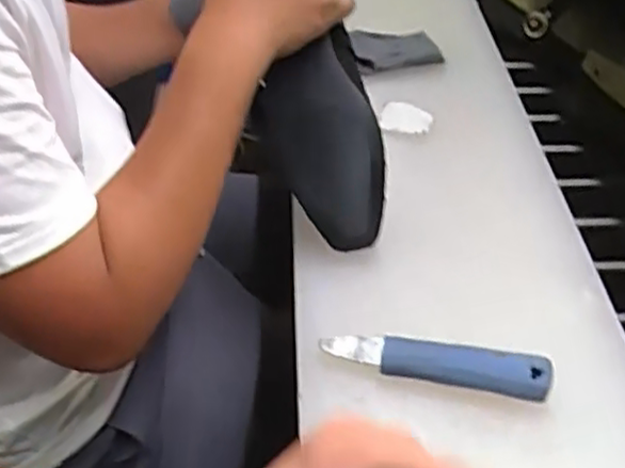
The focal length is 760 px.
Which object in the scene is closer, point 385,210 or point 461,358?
point 461,358

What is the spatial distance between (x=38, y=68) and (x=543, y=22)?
0.69 m

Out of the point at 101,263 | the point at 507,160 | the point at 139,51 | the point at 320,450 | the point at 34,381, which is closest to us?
the point at 320,450

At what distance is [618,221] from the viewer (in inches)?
29.84

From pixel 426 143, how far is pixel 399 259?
0.16 metres

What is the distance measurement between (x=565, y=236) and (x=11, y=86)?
1.659ft

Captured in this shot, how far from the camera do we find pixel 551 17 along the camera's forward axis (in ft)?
3.08

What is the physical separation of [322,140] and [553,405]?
11.31 inches

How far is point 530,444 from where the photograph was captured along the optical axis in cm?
50.4

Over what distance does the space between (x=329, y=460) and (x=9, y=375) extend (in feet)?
1.53

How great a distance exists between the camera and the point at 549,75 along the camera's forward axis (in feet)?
3.07

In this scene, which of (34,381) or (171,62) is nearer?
(34,381)

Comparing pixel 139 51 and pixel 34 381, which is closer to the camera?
pixel 34 381

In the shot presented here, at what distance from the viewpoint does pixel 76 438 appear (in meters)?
0.67

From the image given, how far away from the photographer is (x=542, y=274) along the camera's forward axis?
2.261 ft

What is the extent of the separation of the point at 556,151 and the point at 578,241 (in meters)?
0.15

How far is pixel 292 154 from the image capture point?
0.71 metres

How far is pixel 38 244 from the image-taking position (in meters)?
0.45

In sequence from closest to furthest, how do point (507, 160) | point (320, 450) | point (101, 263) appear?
point (320, 450)
point (101, 263)
point (507, 160)

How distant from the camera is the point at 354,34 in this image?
0.89m

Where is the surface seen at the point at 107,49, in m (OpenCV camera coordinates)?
(-0.236, -0.212, 0.873)

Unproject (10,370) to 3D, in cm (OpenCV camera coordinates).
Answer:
(-24.2, 10.9, 60.4)

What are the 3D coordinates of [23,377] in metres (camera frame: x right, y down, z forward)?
(-0.232, 0.116, 0.609)
